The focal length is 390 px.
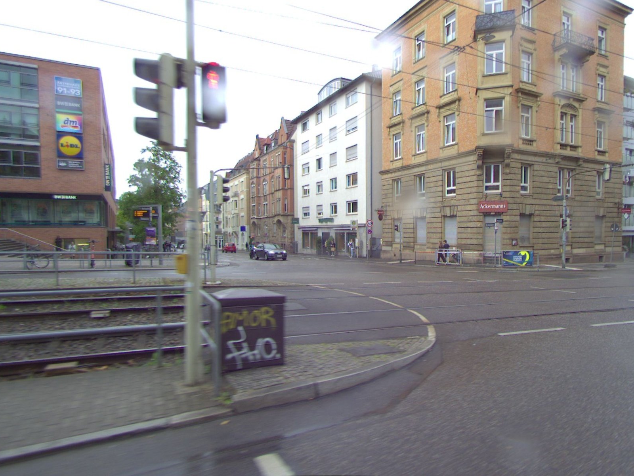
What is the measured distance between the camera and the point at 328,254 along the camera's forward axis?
4439 cm

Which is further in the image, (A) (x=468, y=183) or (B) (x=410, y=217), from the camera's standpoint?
(B) (x=410, y=217)

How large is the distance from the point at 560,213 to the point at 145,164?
3669 centimetres

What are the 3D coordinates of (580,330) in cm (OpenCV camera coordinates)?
(476, 160, 682)

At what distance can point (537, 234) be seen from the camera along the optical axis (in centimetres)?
2703

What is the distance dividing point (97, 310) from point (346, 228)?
3474 centimetres

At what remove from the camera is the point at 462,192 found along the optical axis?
89.1 feet

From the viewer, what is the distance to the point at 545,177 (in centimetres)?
2721

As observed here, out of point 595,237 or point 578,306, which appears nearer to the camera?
point 578,306

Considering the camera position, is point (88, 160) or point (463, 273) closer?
point (463, 273)

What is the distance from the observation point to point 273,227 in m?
64.5

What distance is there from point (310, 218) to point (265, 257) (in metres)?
18.1

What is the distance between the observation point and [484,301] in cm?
975

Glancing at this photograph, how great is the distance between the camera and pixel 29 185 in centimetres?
3534

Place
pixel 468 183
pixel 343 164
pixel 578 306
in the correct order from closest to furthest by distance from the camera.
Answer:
pixel 578 306, pixel 468 183, pixel 343 164

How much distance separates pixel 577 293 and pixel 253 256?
101 ft

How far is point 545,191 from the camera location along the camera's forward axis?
27197 millimetres

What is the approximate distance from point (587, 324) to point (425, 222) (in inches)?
944

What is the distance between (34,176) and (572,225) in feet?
147

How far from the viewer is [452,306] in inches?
359

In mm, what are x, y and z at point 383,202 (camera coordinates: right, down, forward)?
(6184, -3114, 35709)

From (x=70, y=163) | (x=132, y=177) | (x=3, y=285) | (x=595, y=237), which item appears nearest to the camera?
(x=3, y=285)

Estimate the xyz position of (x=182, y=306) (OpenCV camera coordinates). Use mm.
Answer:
(-3009, 1480, 8902)
